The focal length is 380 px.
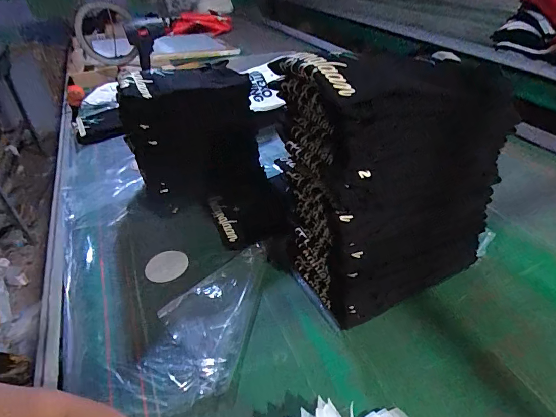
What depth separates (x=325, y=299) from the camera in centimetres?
66.7

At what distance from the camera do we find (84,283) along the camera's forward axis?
0.814 m

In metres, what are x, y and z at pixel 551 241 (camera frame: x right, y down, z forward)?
(0.544, 0.067, 0.750)

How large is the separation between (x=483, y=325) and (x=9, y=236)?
2.668m

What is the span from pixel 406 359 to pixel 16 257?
2.604 metres

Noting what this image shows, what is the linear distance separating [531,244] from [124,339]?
78.6 cm

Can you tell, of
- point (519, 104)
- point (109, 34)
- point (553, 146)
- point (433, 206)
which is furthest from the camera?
point (109, 34)

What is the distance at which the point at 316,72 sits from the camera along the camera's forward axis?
455mm

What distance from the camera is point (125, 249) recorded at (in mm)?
863

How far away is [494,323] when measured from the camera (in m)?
0.600

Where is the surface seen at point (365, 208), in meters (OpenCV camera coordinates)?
(0.121, 0.000, 0.521)

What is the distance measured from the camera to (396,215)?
1.763 feet

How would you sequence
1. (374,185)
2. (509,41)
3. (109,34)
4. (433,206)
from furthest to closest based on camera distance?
(109,34) > (509,41) > (433,206) > (374,185)

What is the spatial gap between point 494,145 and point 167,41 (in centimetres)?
226.1

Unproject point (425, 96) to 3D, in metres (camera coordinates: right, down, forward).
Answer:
(0.182, -0.137, 0.464)

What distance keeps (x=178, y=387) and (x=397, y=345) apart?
34.2 centimetres

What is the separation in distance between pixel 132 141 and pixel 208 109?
212 mm

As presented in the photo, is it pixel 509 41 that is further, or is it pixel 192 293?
pixel 509 41

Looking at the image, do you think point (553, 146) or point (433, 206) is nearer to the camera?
point (433, 206)

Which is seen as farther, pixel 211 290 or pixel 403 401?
pixel 211 290

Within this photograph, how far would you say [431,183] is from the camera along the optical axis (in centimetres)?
52.7

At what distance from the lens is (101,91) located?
1.684 meters

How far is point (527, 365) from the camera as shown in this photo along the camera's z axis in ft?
1.808
